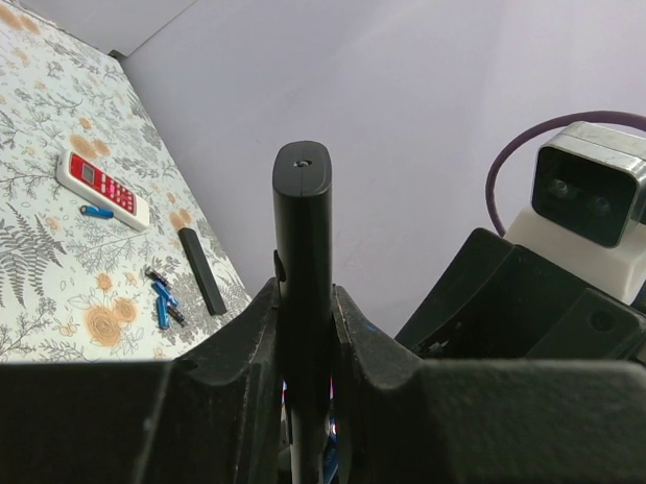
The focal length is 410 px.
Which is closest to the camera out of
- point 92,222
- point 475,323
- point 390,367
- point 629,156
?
point 390,367

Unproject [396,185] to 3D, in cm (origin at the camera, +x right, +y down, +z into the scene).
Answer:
(13.6, -10.6, 76.7)

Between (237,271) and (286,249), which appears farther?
(237,271)

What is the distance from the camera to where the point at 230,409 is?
0.047 metres

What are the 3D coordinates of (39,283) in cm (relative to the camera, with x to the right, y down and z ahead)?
(-26.2, 3.8, 36.7)

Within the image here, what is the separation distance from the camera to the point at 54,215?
42.7 cm

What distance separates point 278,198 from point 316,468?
3.74 inches

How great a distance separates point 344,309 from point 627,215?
12.6 centimetres

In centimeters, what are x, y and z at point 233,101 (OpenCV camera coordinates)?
(-17.7, -27.7, 80.3)

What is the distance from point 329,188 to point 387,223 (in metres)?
0.699

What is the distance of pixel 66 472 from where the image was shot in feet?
0.094

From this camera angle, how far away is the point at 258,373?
0.069 metres

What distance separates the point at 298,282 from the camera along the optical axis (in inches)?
3.74

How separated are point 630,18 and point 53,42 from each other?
918 millimetres

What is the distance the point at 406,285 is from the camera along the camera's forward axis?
2.565ft

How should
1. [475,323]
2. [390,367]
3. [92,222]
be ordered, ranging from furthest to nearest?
1. [92,222]
2. [475,323]
3. [390,367]

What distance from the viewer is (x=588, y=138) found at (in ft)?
0.553

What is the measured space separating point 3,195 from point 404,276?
62.1cm

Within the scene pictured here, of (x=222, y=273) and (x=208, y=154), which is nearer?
(x=222, y=273)

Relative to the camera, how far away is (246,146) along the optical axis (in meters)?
0.805

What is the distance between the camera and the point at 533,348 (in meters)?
0.160

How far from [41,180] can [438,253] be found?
0.626 metres

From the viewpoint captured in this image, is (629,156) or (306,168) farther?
(629,156)
